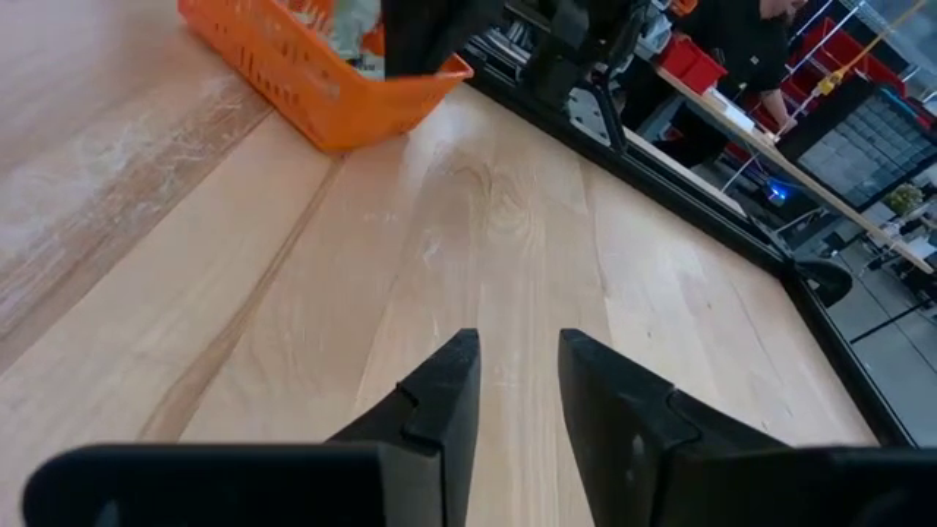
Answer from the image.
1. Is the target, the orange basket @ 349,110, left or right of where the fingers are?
left
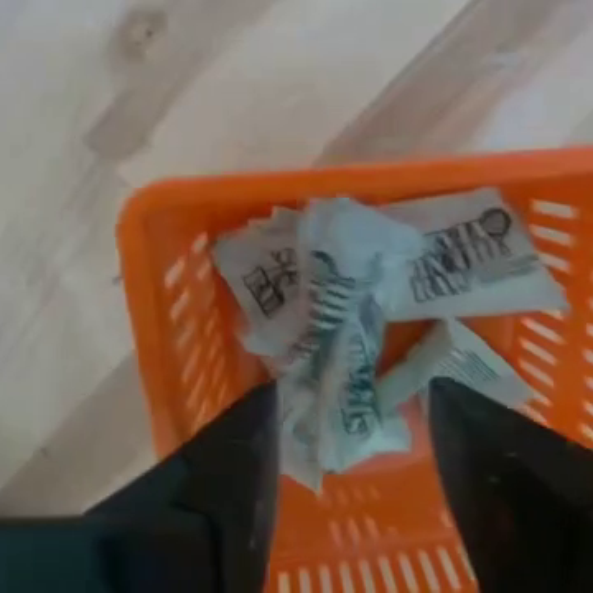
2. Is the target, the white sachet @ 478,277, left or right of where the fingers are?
right
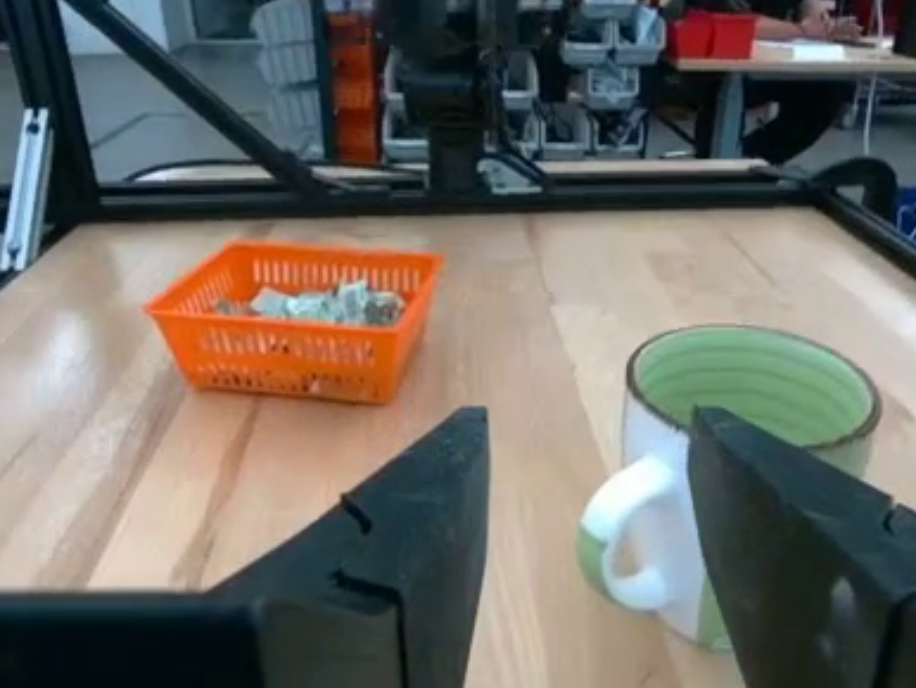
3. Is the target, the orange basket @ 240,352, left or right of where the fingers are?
left
